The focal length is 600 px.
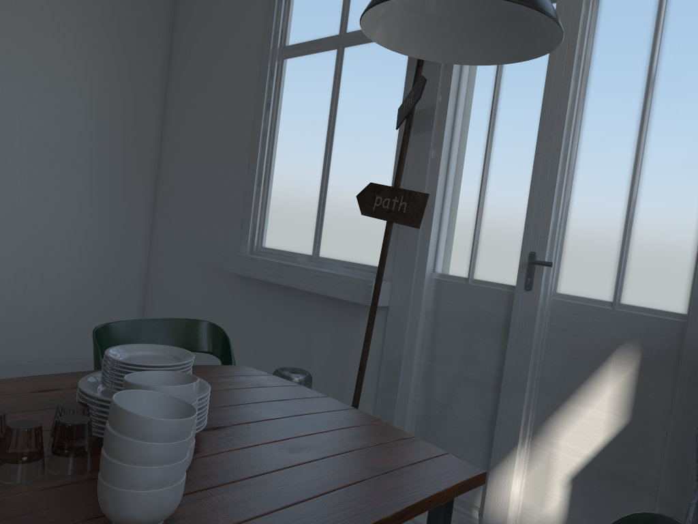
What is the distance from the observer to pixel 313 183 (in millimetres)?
3892

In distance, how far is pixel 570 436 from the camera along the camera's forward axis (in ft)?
8.48

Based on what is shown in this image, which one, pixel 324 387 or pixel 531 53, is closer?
pixel 531 53

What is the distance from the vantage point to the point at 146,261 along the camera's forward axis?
5.36m

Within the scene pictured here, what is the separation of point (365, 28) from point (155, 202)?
3.73 meters

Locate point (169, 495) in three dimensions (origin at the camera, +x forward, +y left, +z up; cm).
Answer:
(99, 29, -36)

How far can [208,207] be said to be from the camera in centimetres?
467

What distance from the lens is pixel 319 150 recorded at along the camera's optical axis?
387cm

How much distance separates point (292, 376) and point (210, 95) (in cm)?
269

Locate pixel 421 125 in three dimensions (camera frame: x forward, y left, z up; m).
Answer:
(3.17, -0.38, 0.77)

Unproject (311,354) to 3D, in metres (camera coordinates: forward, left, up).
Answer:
(3.74, 0.23, -0.50)

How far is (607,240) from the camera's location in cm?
253

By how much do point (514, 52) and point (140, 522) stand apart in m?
1.92

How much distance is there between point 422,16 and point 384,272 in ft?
4.83

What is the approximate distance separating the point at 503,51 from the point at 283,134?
221 centimetres

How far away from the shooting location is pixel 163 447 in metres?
0.97

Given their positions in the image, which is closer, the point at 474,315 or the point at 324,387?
the point at 474,315

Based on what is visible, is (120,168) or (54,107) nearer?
(54,107)

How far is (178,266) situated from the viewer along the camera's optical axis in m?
4.97

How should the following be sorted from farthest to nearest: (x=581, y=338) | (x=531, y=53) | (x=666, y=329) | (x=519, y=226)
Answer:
(x=519, y=226) → (x=581, y=338) → (x=666, y=329) → (x=531, y=53)

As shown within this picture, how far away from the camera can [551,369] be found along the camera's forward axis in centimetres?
266

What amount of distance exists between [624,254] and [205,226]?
318 centimetres

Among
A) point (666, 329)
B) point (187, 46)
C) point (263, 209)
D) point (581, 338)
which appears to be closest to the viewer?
point (666, 329)
